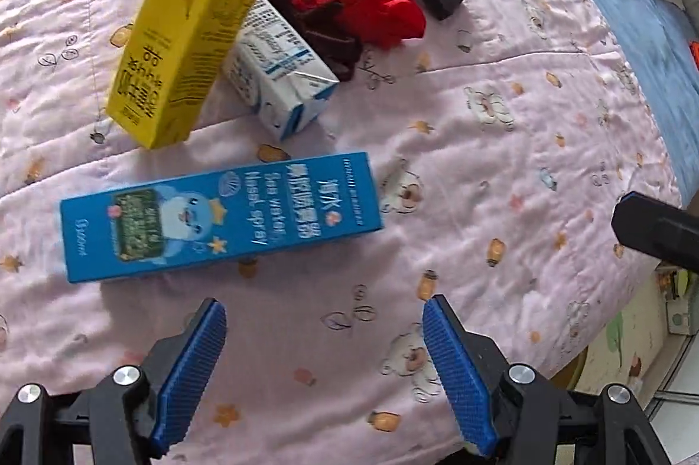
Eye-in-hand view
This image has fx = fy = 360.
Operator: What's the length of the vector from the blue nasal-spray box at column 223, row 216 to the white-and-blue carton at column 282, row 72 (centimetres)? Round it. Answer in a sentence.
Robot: Going straight from the blue nasal-spray box at column 223, row 216 to the white-and-blue carton at column 282, row 72 covers 9 centimetres.
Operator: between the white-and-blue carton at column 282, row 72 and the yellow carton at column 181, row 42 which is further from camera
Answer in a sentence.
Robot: Of the two, the white-and-blue carton at column 282, row 72 and the yellow carton at column 181, row 42, the farther is the white-and-blue carton.
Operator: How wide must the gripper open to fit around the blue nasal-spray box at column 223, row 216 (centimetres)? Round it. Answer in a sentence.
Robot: The blue nasal-spray box at column 223, row 216 measures 5 centimetres across.
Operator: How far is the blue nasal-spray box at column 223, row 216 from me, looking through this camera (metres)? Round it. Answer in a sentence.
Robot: The blue nasal-spray box at column 223, row 216 is at a depth of 0.18 metres.
